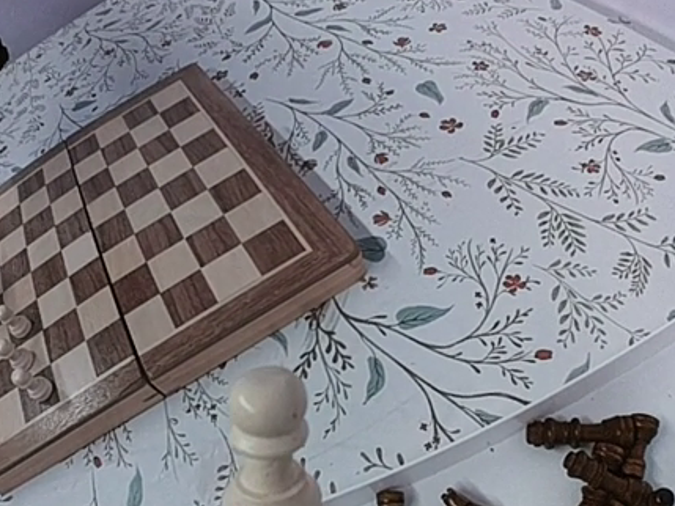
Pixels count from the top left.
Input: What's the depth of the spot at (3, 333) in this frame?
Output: Approximately 0.328 m.
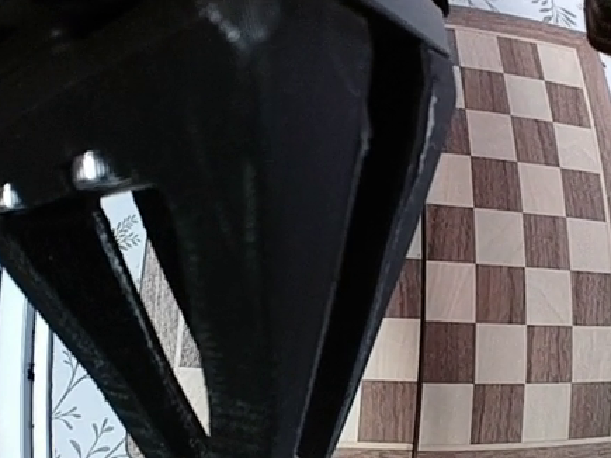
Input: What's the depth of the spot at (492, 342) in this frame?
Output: Approximately 0.227 m.
